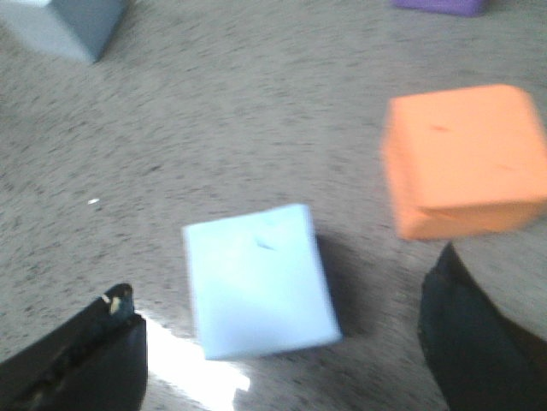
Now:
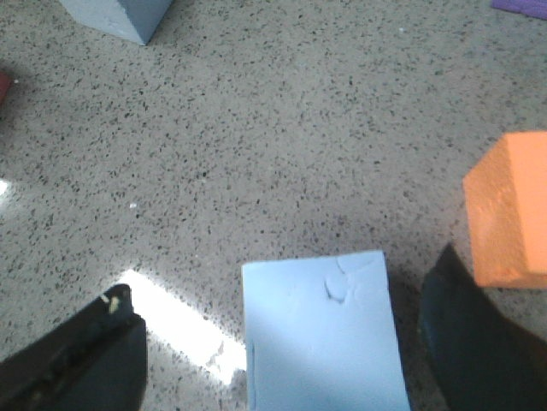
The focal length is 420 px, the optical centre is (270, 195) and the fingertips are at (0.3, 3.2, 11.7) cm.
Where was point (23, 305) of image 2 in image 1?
out of view
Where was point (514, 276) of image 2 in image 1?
[423, 218]
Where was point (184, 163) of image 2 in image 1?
[137, 160]
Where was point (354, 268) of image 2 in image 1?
[279, 219]
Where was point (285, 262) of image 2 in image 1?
[220, 221]
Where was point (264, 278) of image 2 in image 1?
[205, 236]
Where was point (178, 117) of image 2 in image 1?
[129, 121]
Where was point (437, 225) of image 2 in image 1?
[363, 192]
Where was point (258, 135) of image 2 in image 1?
[202, 130]
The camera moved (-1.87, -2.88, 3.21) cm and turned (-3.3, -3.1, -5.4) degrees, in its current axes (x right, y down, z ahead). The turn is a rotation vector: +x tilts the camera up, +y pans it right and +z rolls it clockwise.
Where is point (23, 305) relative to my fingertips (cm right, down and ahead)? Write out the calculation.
In image 1: out of view, so can't triangulate
Estimated depth ≈ 24.3 cm
Right of the camera ≈ -14.1 cm
Down from the camera ≈ 6.3 cm
Offset = (right, down, depth) − fingertips = (-14.1, 6.3, 24.3) − (0.3, 3.2, 11.7) = (-14.4, 3.1, 12.6) cm
Between the fingers? no
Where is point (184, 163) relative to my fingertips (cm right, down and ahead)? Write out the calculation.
In image 1: (137, 160)
Lens distortion: small
With the camera's turn undone = (137, 160) rotated by (3.3, 3.1, 5.4) degrees = (166, 125)
Parallax in y = 125 − 163 = -38 px
Pixels from centre = 125 − 195 = -70 px
Depth = (focal length × move down − pixels from centre × move ahead) / parallax = (420 × (-2.88) − (-70) × 3.21) / (-38) = (-1209.6 − (-224.7)) / (-38) = -984.9 / (-38) = 25.9 cm
Right of the camera = (x − centre x) × depth / focal length = (184 − 270) × 25.9 / 420 = -5.3 cm
Down from the camera = (y − centre y) × depth / focal length = (163 − 195) × 25.9 / 420 = -2.0 cm
Offset = (right, down, depth) − fingertips = (-5.3, -2.0, 25.9) − (0.3, 3.2, 11.7) = (-5.6, -5.2, 14.2) cm
Between the fingers? no
